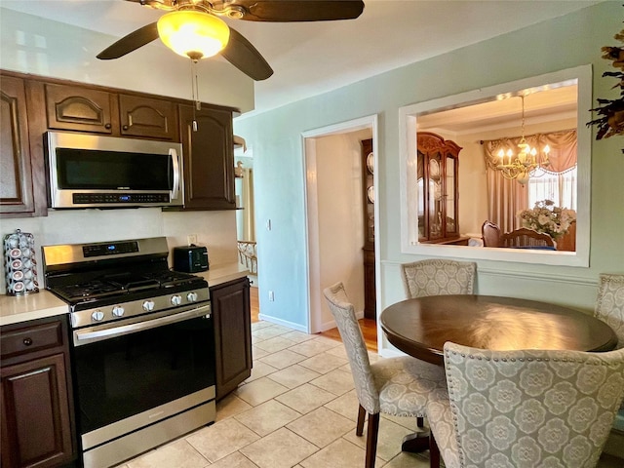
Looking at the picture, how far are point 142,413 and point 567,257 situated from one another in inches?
110

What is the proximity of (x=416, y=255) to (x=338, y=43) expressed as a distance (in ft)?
5.73

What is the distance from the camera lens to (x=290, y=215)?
4.42 m

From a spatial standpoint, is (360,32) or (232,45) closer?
(232,45)

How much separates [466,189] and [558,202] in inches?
50.6

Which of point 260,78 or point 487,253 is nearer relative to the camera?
point 260,78

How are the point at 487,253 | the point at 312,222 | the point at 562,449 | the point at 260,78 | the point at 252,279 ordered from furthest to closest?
the point at 252,279 > the point at 312,222 > the point at 487,253 > the point at 260,78 > the point at 562,449

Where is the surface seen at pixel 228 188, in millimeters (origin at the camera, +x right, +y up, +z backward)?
(-680, 370, -3191)

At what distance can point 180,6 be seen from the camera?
1560 mm

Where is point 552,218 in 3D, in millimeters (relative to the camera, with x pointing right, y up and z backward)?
(1831, 115, -2982)

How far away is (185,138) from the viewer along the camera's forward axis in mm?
2895

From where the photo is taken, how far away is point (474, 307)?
2.29 m

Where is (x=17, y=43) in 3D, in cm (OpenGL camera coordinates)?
(-167, 108, -221)

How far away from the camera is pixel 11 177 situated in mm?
2197

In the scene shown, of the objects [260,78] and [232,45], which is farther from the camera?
[260,78]

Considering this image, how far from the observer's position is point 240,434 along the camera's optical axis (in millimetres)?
2480

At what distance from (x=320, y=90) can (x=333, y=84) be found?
0.21m

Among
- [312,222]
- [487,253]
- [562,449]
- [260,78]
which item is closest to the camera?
[562,449]

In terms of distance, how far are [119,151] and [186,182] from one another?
511 millimetres

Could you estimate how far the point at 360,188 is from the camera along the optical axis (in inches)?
190

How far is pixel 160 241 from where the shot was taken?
9.69 feet

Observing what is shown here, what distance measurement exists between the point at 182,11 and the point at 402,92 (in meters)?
2.19

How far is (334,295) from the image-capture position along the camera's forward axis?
2119 millimetres
